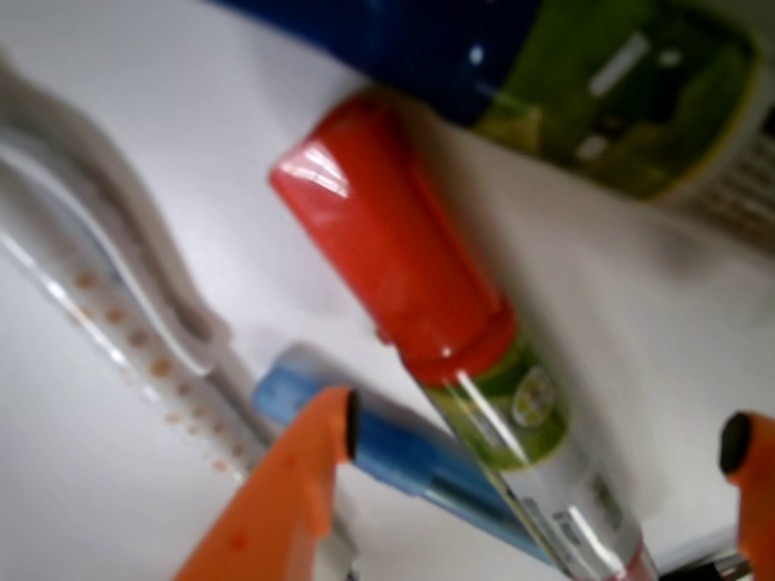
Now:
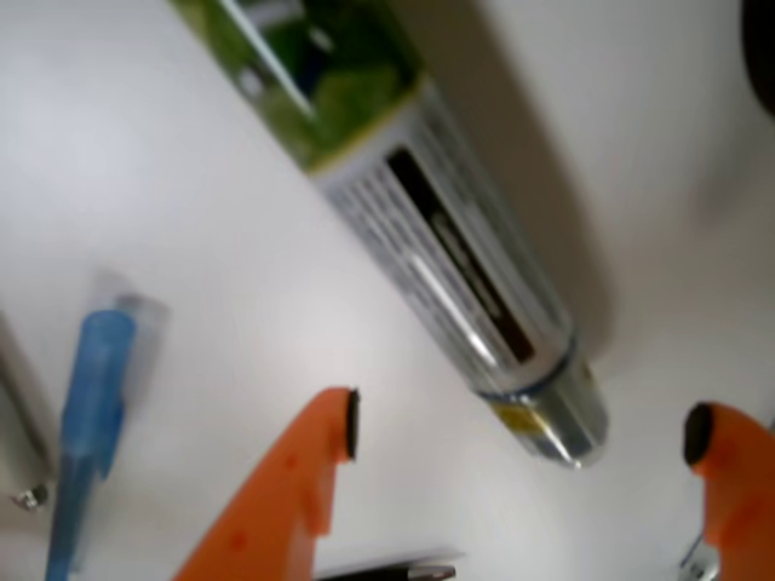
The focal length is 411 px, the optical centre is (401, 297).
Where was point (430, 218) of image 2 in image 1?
moved
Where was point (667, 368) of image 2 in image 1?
out of view
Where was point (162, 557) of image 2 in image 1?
out of view
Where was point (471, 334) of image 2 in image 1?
moved
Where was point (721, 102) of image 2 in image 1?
out of view
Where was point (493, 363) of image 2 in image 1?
moved
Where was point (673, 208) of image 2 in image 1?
out of view
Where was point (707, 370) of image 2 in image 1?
out of view
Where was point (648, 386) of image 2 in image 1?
out of view
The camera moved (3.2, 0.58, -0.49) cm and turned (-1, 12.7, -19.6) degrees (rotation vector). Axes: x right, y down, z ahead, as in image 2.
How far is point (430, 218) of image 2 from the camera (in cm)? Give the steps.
Match in image 1: it moved, so can't triangulate
Depth by eye ≈ 5.1 cm
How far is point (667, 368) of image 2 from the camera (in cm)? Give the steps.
Match in image 1: out of view, so can't triangulate
Depth by eye ≈ 9.5 cm
